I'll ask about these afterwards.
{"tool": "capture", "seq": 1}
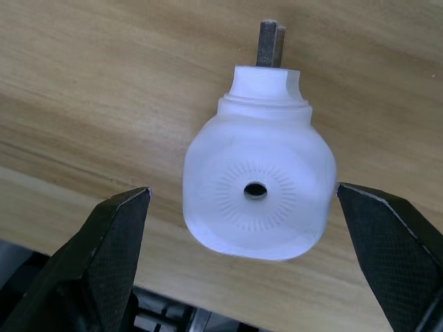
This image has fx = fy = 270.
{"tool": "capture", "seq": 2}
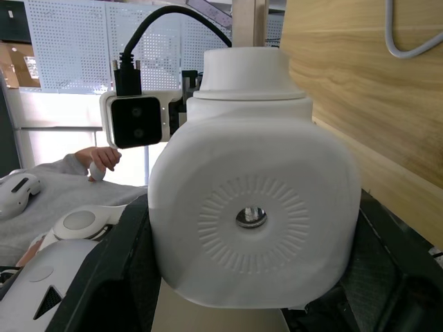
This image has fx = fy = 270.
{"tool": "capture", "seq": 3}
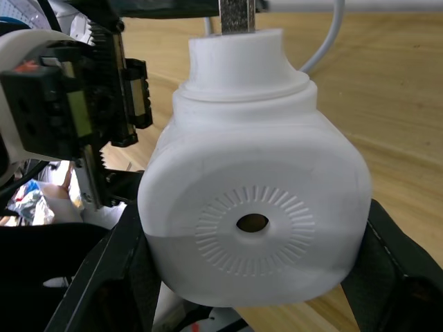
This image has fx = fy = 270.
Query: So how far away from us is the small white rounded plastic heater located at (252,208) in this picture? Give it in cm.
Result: 6.5
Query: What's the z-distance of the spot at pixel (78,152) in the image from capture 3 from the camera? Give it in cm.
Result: 11.4
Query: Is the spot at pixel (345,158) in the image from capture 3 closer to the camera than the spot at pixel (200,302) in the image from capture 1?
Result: yep
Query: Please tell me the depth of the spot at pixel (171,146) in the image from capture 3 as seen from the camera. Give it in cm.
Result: 6.2
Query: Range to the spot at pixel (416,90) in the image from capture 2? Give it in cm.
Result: 28.7
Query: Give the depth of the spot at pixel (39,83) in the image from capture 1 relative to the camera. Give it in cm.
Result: 12.8
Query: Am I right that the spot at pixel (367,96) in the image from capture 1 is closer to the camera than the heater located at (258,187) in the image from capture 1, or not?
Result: nope
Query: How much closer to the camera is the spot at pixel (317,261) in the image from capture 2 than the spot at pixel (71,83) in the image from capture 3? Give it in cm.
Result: 2.9
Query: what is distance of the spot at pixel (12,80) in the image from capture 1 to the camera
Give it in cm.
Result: 12.8
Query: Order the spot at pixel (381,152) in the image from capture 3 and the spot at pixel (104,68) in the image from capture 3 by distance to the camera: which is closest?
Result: spot at pixel (104,68) in the image from capture 3
